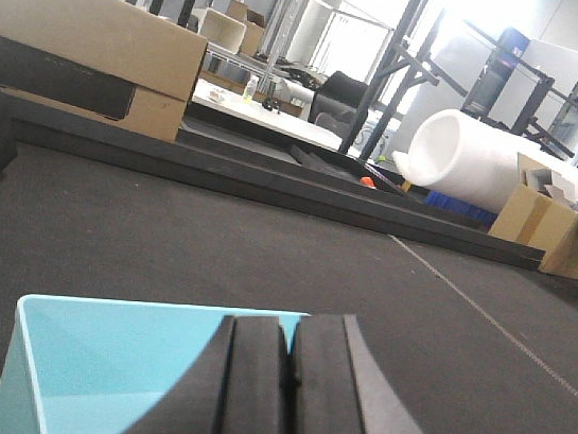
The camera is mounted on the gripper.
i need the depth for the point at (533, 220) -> About 1954 mm from the camera.
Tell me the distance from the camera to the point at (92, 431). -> Maybe 440 mm.
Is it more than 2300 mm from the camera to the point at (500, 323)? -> no
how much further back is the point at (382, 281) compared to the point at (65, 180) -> It's 228 mm farther away.
